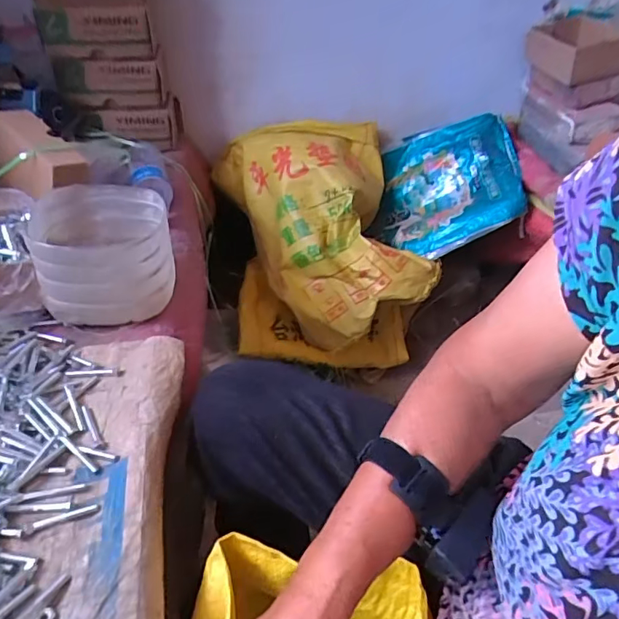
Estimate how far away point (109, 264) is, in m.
0.571
